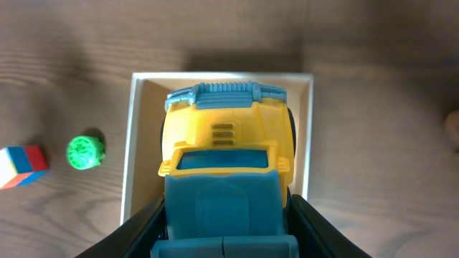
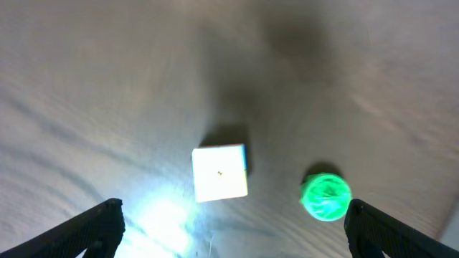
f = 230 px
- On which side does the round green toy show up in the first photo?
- left
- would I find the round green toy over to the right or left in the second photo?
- right
